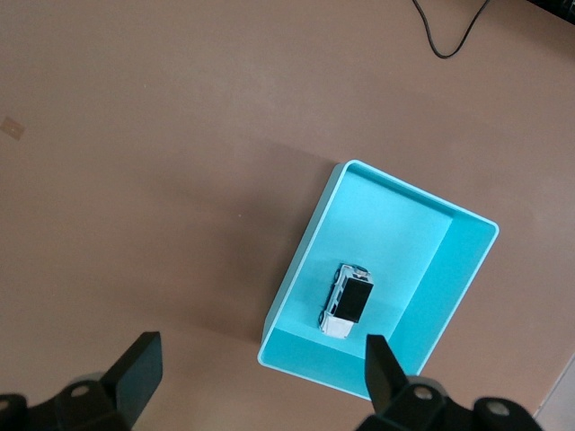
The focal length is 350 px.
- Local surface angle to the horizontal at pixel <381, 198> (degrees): 1
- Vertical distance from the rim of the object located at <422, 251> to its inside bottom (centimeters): 9.8
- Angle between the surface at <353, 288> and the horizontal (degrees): 2
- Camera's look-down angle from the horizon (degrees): 77
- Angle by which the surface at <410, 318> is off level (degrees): 86
